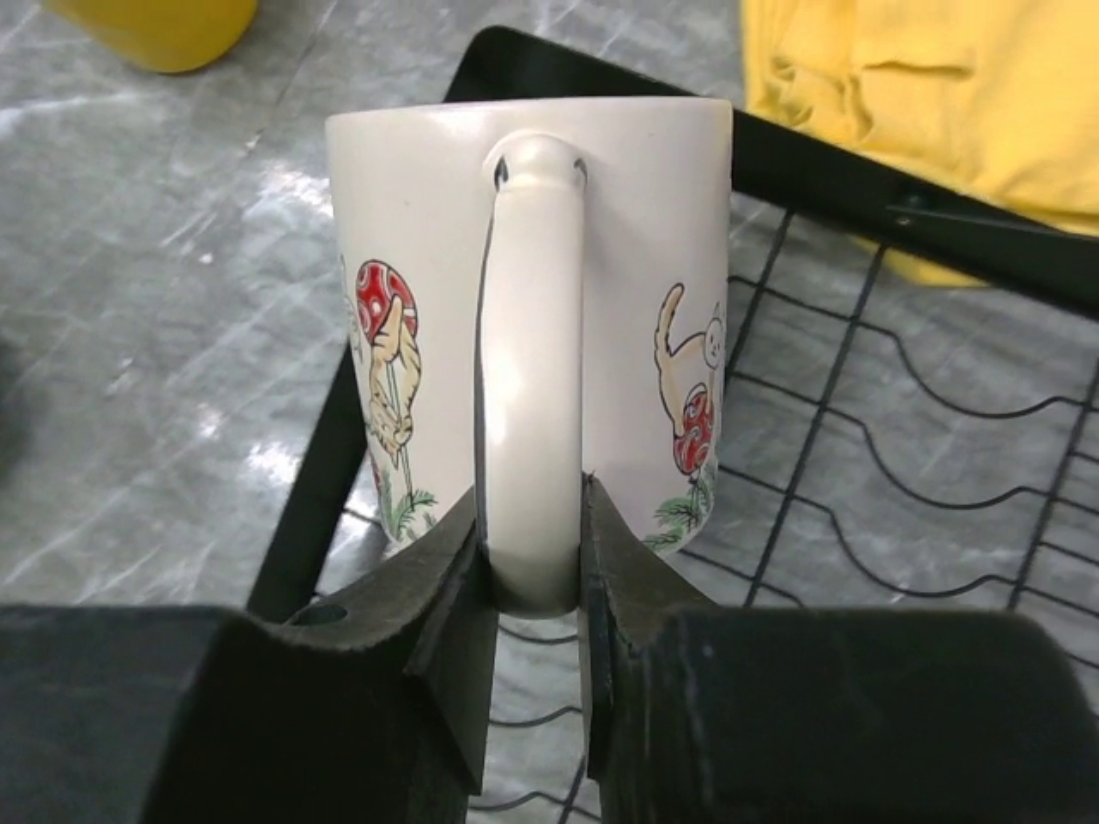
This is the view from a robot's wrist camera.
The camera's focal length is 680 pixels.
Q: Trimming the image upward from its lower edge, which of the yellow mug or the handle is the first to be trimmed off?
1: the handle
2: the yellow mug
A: 1
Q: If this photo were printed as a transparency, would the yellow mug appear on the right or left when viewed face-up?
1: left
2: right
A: 1
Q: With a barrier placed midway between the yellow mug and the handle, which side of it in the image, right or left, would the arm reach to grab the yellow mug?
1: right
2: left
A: 2
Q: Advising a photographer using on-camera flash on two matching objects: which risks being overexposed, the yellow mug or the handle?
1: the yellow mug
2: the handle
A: 2
